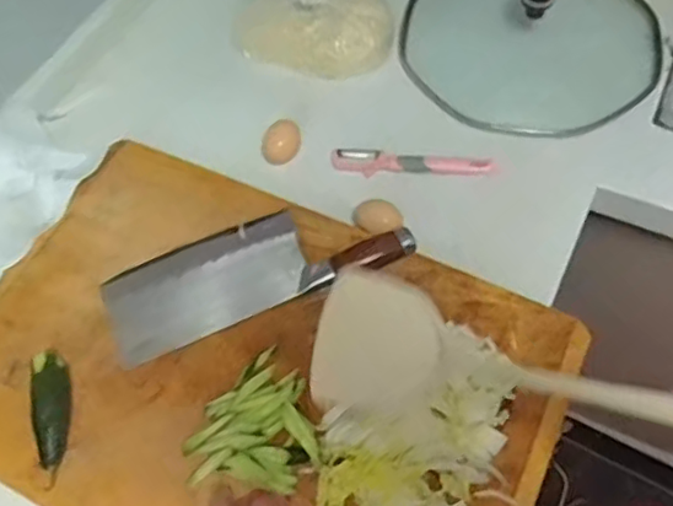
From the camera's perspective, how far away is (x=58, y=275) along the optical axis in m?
0.705

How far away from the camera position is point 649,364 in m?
0.850

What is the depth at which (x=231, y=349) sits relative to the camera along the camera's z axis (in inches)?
26.03

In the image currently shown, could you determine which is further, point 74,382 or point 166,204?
point 166,204

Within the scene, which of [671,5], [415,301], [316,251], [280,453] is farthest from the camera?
[671,5]

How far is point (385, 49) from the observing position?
32.96 inches

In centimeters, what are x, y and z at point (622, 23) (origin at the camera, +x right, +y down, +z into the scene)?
(34.1, -27.3, 82.8)

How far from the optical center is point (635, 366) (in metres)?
0.857

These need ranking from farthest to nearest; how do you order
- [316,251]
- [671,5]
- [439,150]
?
[671,5] → [439,150] → [316,251]

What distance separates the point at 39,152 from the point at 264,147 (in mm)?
259

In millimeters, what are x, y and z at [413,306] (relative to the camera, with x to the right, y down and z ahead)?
(54, 38, 488)

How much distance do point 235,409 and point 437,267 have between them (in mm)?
243

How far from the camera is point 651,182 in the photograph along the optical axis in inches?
30.04

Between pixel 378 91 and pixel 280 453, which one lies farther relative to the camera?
pixel 378 91

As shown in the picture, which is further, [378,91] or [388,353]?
[378,91]

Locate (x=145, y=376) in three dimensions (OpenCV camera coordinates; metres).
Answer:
(-0.178, 0.115, 0.648)

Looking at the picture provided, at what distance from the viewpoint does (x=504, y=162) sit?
2.650 ft

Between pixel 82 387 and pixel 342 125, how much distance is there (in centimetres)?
41.5

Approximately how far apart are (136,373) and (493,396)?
12.92 inches

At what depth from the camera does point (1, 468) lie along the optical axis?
0.616 m

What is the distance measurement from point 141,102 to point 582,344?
0.572 meters

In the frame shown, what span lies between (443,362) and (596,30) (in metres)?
0.536

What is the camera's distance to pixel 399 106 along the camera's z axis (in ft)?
2.728
